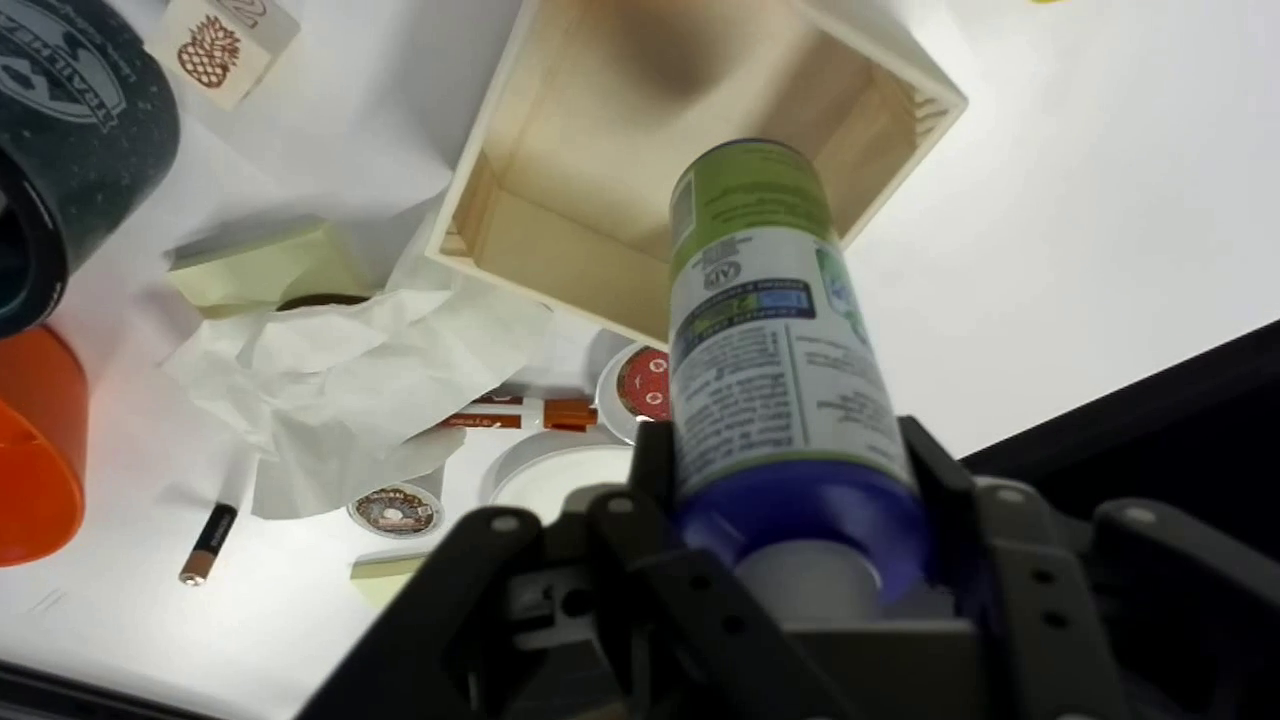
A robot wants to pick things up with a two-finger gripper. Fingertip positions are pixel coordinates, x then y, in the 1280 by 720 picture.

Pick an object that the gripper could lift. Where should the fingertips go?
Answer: [[184, 522], [245, 542]]

